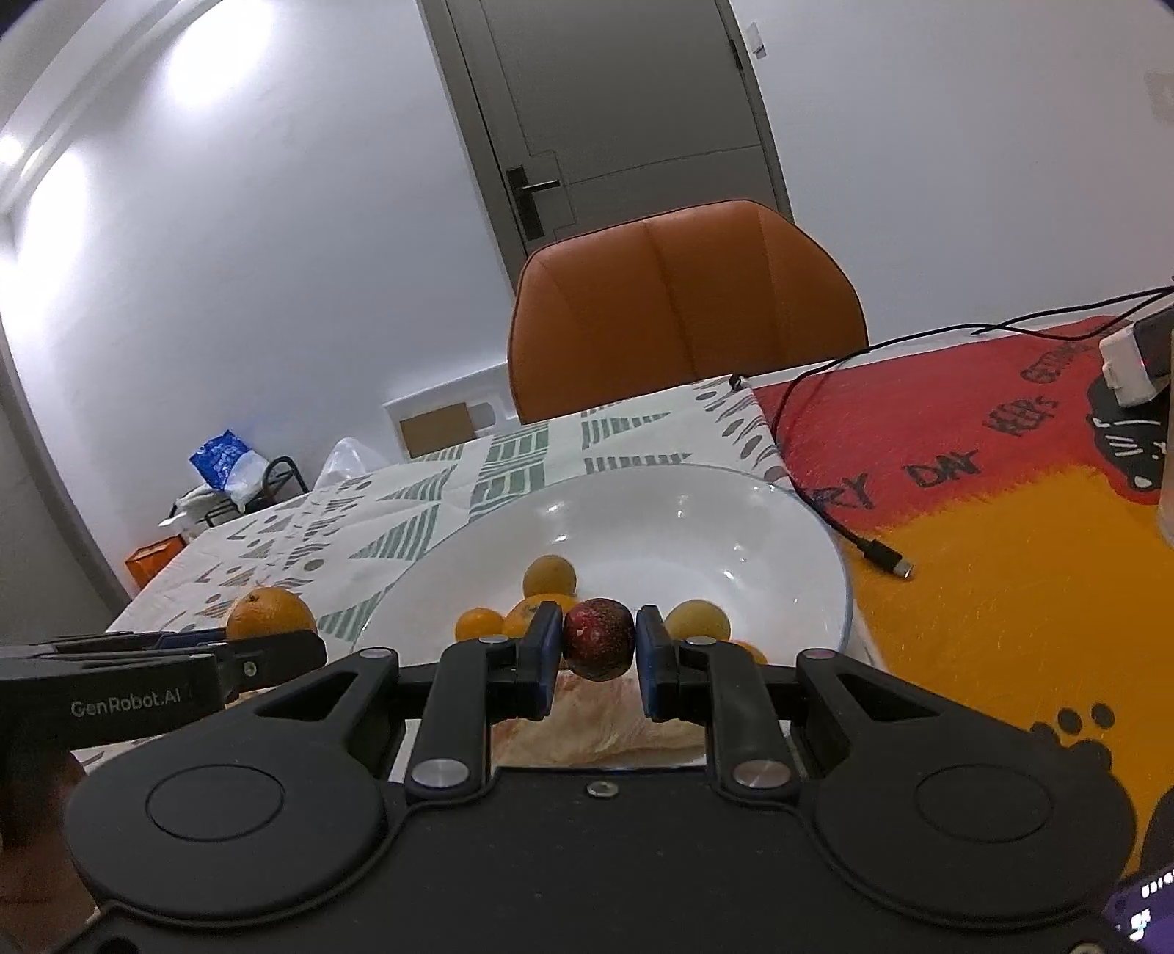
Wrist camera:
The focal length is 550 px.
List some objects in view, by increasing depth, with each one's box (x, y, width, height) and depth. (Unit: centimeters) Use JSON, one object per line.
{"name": "brown round fruit", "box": [664, 600, 67, 41], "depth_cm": 20.0}
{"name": "brown round fruit", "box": [522, 555, 55, 42], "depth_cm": 25.5}
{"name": "white plate", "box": [357, 465, 495, 200], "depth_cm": 26.9}
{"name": "brown leather chair", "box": [508, 200, 359, 222], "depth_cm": 71.3}
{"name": "gray door", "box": [437, 0, 353, 254], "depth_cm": 135.1}
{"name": "clear plastic bag", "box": [313, 437, 77, 53], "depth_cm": 164.4}
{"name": "orange box", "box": [125, 536, 61, 52], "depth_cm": 188.3}

